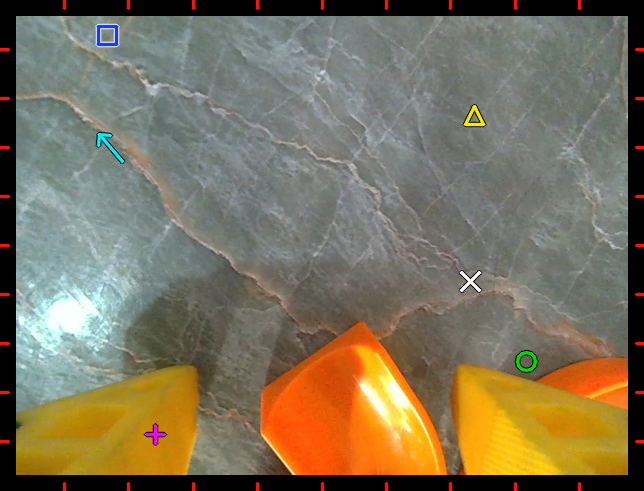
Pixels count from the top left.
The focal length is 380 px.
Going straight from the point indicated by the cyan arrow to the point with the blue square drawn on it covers 0.9 inches.
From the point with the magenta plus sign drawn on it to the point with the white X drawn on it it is 3.2 inches.
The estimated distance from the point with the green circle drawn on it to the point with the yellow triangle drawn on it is 2.8 inches.
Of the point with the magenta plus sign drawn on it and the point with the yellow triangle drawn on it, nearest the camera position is the point with the magenta plus sign drawn on it.
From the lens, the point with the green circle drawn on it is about 4.2 inches away.
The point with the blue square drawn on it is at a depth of 3.2 inches.
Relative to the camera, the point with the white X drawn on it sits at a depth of 4.0 inches.
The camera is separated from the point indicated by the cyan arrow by 3.3 inches.
